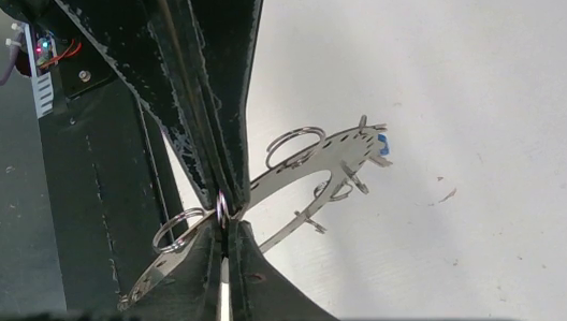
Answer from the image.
Checking: how far is pixel column 223, row 81 from my camera right now? Use metres.

0.107

Pixel column 506, row 291 — depth? Use metres.

0.381

Pixel column 363, row 108: less than 0.2 meters from camera? True or false?

false

How far is it from pixel column 299, row 203 over to pixel column 480, row 287? Use metres.

0.164

Where along the depth axis is pixel column 480, row 287, counting from the camera? Use metres.

0.386

Seen from the camera, which is farther off, pixel column 482, row 237 or pixel column 334, row 0?

pixel column 334, row 0

